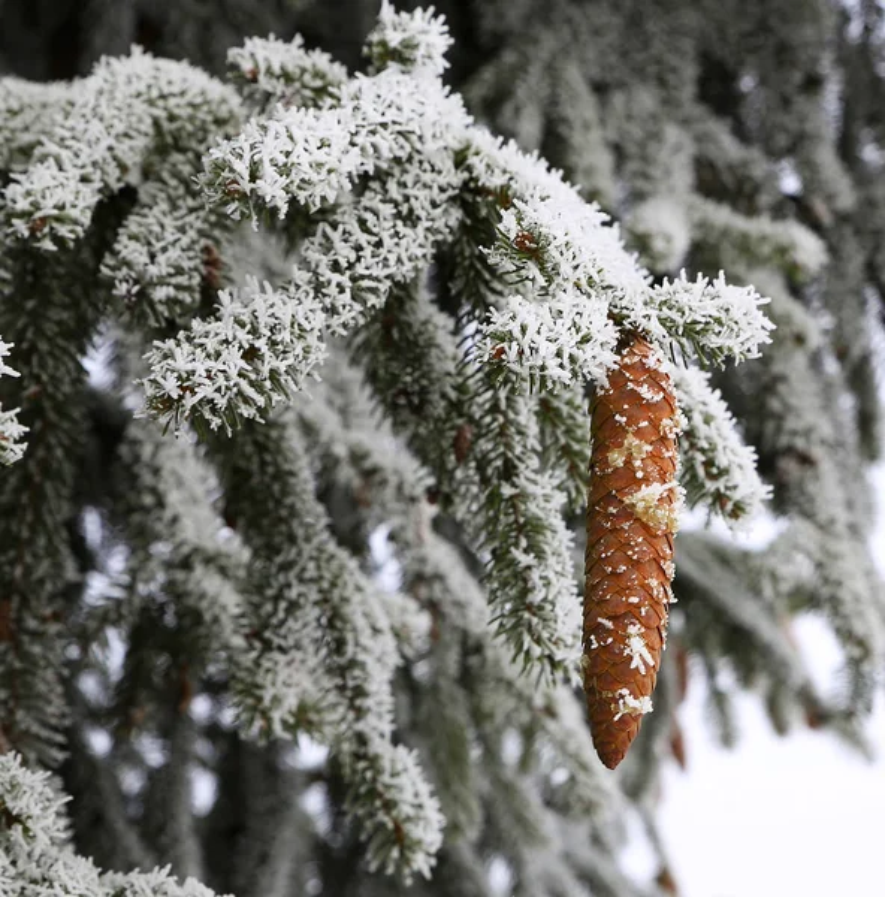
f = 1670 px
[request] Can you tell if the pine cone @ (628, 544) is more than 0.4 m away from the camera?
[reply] yes
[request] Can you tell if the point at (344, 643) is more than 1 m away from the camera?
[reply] no
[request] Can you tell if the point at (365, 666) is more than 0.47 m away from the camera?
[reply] yes
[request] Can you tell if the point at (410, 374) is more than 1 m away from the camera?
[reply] no
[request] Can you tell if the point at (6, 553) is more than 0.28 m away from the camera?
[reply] yes
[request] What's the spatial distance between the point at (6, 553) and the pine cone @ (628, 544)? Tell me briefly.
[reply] The Euclidean distance from the point at (6, 553) to the pine cone @ (628, 544) measures 0.299 m.
